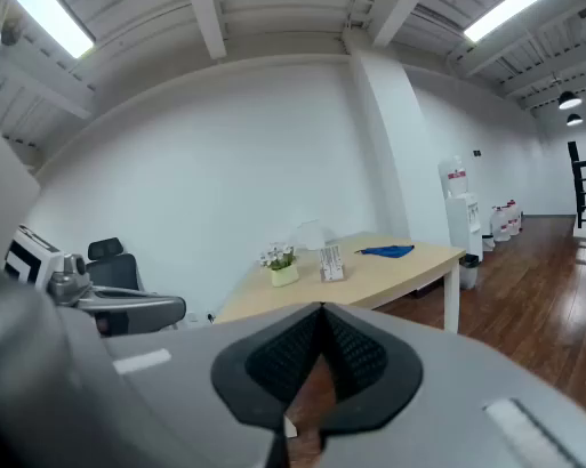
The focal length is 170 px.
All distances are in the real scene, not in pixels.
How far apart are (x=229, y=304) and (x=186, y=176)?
3.988 ft

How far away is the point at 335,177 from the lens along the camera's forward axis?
4.671 ft

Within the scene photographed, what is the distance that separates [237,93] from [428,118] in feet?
7.115

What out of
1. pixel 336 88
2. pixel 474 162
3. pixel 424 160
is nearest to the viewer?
pixel 424 160

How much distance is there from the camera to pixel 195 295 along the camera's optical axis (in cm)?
147.9

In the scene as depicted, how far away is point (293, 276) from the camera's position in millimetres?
774

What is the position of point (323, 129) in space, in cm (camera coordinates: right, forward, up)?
(25.6, 137.2, 94.6)

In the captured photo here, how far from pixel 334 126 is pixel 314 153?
343mm

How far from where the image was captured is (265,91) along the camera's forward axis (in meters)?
1.309

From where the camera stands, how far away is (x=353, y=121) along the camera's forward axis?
4.500 feet

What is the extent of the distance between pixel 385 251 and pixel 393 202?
83.0 centimetres

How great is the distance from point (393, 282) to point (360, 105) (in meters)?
1.711

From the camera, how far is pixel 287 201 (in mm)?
1429

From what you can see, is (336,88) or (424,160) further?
(336,88)

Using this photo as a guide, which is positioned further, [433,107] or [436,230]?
[433,107]

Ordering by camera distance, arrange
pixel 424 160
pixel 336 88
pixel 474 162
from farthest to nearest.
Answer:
pixel 474 162
pixel 336 88
pixel 424 160

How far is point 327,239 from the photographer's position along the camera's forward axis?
1.477 m

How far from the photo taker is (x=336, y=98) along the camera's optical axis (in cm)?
133.9

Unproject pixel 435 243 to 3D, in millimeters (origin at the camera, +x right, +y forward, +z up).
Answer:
(1317, 1271, -116)

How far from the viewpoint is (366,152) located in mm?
1409

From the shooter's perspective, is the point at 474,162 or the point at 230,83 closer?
the point at 230,83

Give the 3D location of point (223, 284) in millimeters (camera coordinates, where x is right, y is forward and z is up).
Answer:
(-616, 1479, -446)

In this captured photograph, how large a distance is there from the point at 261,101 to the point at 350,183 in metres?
1.124
